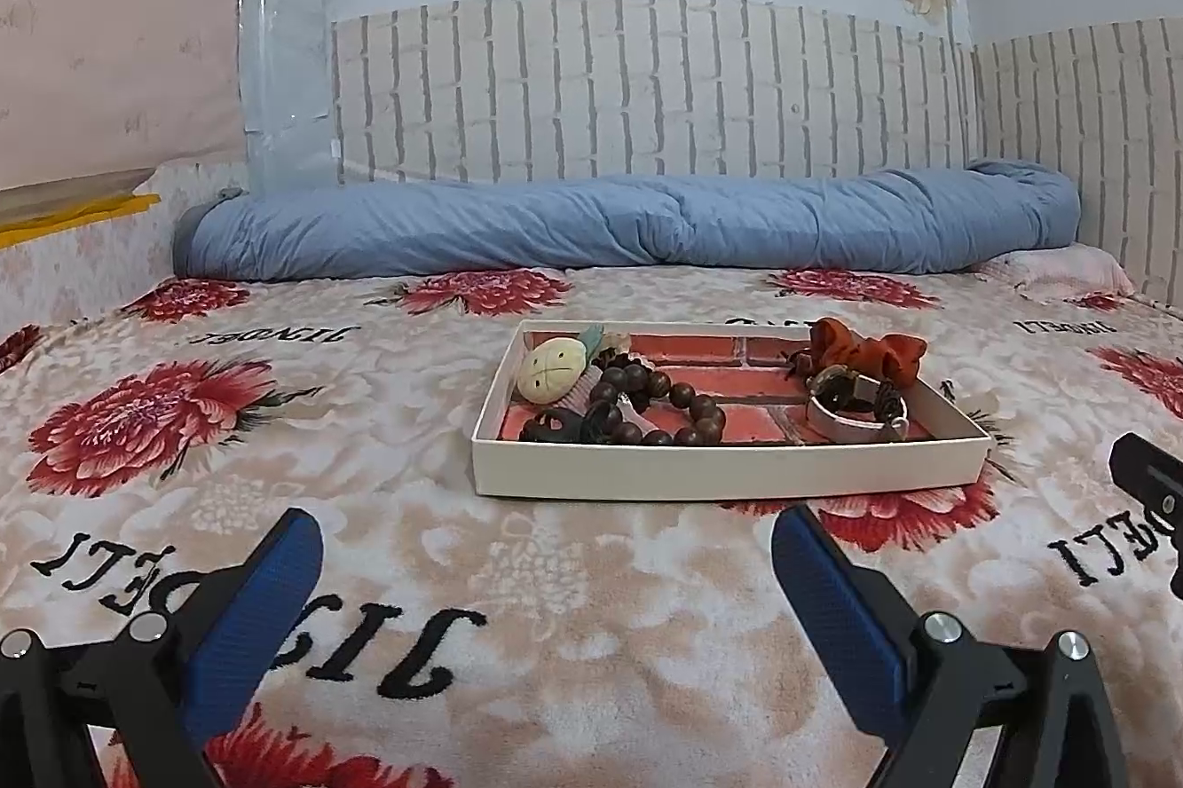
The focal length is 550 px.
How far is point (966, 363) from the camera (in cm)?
45.2
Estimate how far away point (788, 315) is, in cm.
62.5
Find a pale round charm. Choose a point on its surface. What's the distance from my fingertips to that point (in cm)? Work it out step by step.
Where the fingertips would meet: pixel (542, 502), depth ≈ 13.1 cm
Pale round charm: pixel (556, 365), depth ≈ 37.8 cm
Ahead = object depth − fingertip depth = 37.8 − 13.1 = 24.7 cm
Right of the fingertips ≈ 0.9 cm
Down from the fingertips ≈ -3.1 cm
Total distance = √(ahead² + right² + down²) = √(24.7² + 0.9² + (-3.1)²) = 24.9 cm
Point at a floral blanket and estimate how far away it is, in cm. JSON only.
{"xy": [522, 725], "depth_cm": 16.1}
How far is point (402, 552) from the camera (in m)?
0.26
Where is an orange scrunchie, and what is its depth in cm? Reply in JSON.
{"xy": [891, 357], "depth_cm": 34.7}
